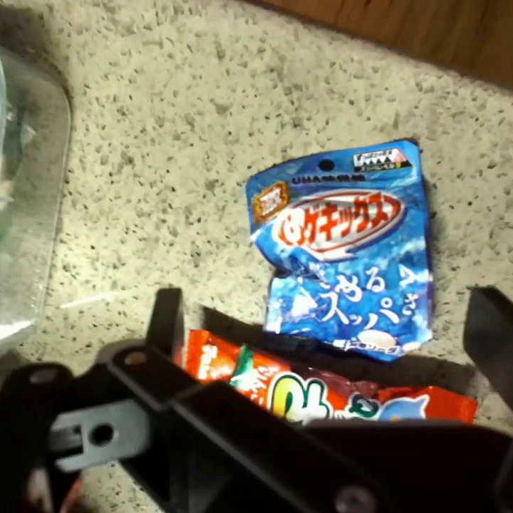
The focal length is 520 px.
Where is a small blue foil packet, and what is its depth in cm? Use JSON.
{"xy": [355, 263], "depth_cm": 23.3}
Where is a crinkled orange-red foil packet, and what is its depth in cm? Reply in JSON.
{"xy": [298, 392], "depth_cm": 25.2}
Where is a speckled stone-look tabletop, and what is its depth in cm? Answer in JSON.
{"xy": [155, 178], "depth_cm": 27.6}
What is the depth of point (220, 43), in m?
0.257
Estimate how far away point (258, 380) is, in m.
0.261
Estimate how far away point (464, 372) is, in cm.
25.8
